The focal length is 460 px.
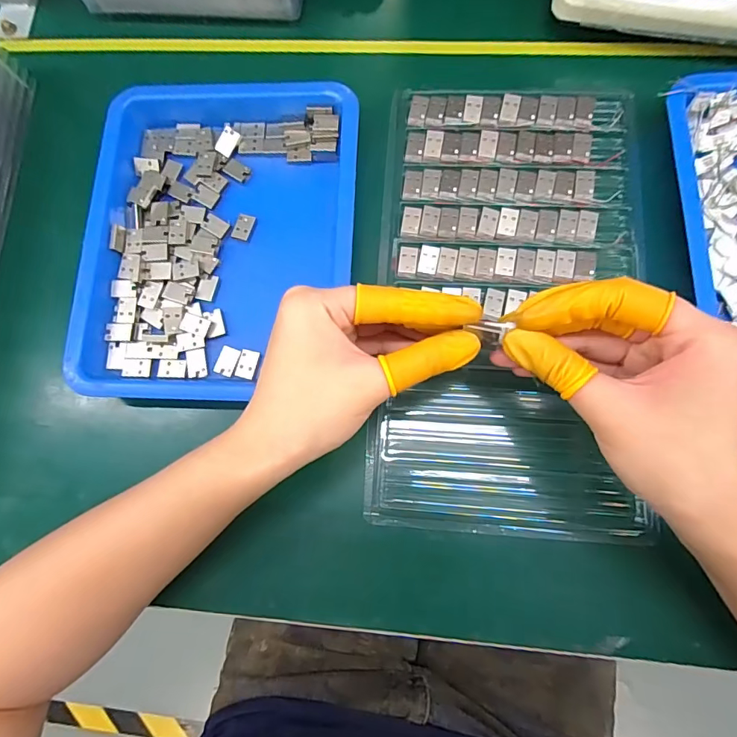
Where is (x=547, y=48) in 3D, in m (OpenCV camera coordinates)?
(0.135, -0.242, 0.350)

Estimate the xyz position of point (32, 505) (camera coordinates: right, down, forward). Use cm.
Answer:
(-20.8, 8.5, 28.3)

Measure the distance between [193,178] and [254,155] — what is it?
45 mm

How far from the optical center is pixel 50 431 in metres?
0.306

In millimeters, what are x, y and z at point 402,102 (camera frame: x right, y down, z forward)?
(24, -187, 324)

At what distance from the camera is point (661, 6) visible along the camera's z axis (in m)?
0.297

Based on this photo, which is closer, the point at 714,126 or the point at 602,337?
the point at 602,337

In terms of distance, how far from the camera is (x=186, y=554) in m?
0.245

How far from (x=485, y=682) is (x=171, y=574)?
1.030 ft

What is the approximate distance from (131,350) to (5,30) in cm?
28.9

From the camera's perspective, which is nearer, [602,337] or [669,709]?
[602,337]

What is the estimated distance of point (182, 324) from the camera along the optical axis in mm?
295

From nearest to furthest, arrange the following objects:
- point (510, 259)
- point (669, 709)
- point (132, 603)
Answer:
point (132, 603), point (510, 259), point (669, 709)

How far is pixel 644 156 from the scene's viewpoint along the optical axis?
31.0 cm

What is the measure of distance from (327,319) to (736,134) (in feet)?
0.986

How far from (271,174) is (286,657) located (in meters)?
0.391

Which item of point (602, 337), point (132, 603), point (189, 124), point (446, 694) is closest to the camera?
point (602, 337)

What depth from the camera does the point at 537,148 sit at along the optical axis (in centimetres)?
30.6

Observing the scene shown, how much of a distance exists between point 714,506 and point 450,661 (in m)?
0.335

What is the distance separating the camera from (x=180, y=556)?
242 mm

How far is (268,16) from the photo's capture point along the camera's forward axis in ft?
1.140

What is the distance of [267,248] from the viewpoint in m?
0.310

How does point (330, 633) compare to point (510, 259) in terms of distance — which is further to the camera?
point (330, 633)
